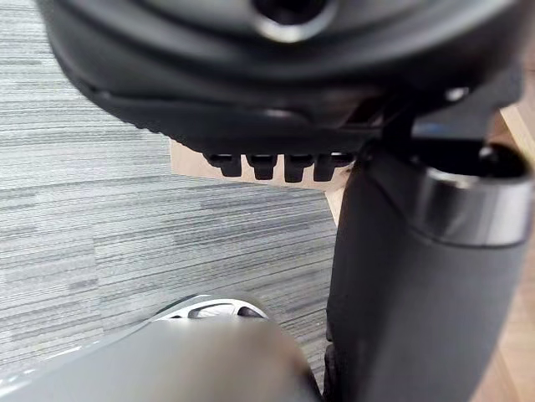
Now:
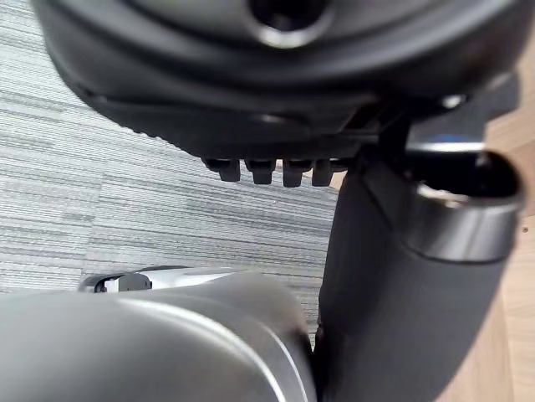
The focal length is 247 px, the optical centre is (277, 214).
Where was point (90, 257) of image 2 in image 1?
[107, 314]
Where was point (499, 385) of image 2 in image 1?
hidden
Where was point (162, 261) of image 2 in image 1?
[170, 297]
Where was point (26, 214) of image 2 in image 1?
[35, 297]
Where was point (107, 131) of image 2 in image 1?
[82, 200]
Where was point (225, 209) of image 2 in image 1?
[209, 234]
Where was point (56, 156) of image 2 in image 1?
[43, 236]
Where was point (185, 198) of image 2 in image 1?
[172, 236]
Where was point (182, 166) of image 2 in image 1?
[160, 209]
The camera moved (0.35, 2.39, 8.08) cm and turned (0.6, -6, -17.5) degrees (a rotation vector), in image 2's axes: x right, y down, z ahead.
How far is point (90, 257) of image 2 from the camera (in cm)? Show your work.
In image 1: (107, 314)
Lens distortion: small
Without the rotation = (107, 314) rotated by (-0.6, 6, 17.5) degrees = (121, 262)
Disparity in x = 121 - 90 = 31 px
Pixels from centre = 121 - 277 = -156 px
Depth = (focal length * move right - pixels from centre * move ahead) / disparity = (247 * 0.35 - (-156) * 8.08) / 31 = (86.45 - (-1260.48)) / 31 = 1346.93 / 31 = 43.4 cm
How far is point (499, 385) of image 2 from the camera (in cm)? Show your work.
In image 1: hidden, so can't triangulate
Depth: about 55.7 cm
